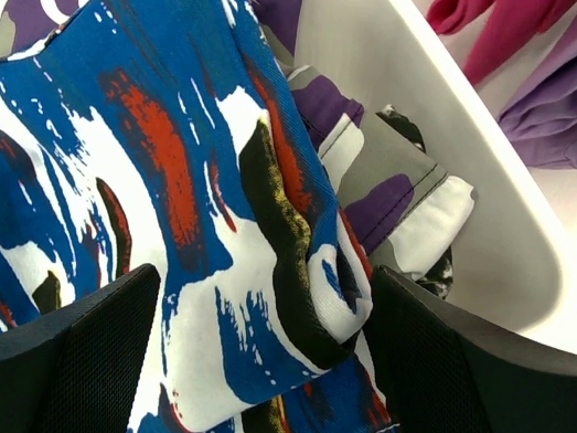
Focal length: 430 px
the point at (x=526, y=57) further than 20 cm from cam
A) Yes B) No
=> A
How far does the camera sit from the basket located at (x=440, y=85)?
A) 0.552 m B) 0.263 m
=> B
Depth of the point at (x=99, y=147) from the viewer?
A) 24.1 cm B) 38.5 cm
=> A
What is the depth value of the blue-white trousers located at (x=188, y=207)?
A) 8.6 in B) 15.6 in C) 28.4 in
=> A
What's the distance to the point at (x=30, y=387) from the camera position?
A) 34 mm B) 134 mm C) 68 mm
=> C
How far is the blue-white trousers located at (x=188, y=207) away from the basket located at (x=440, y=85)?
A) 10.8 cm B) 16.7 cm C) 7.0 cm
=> B
